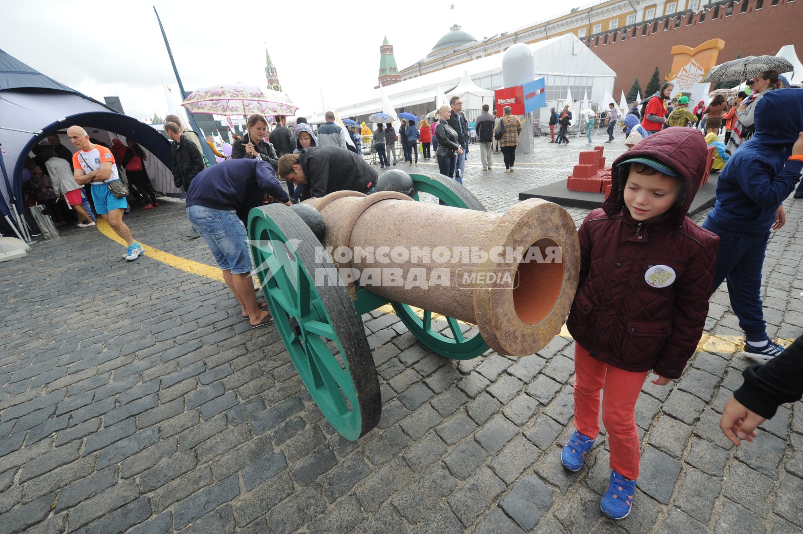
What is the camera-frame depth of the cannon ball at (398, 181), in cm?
235.2
